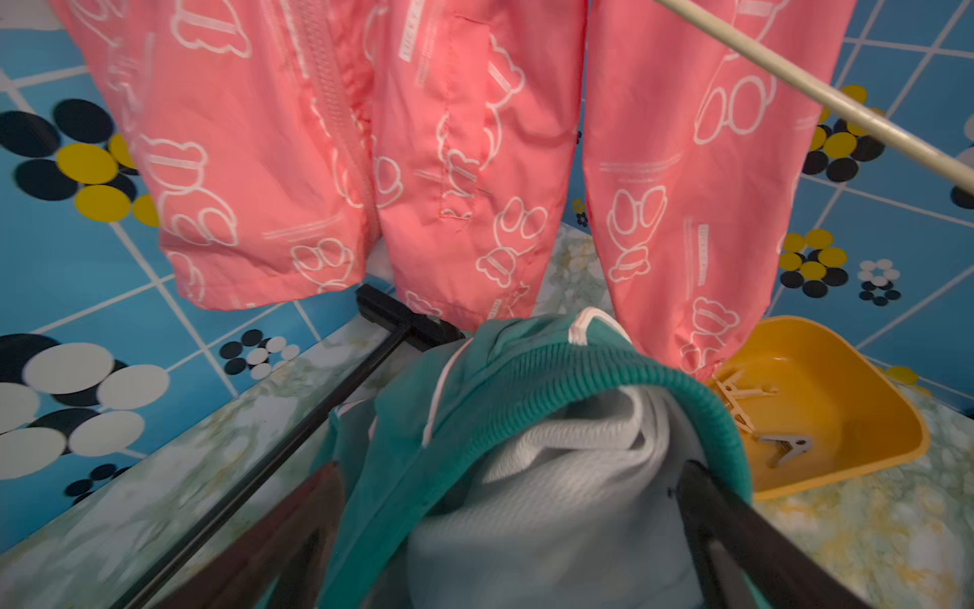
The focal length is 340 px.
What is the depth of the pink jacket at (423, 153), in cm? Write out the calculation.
Physical span ≈ 39.5 cm
Opposite edges: (111, 110), (790, 205)
Span in the image = √((790 − 111)² + (205 − 110)²) = 686 px
Depth = focal length × physical span / span in the image = 340 × 39.5 / 686 = 19.6 cm
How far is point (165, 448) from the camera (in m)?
0.42
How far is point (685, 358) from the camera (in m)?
0.27
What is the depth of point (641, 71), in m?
0.16
